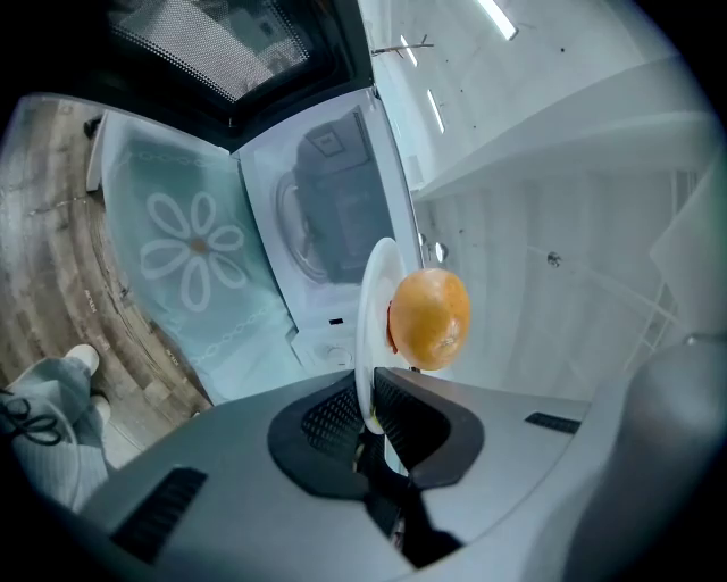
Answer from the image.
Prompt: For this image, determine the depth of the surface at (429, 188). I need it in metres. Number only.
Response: 3.189

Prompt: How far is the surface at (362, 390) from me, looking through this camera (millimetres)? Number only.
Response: 94

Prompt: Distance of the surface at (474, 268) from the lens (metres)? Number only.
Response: 4.117

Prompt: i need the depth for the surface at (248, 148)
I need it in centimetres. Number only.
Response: 19.6

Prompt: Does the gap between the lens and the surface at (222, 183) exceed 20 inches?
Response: No

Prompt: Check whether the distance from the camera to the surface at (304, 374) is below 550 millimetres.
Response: Yes

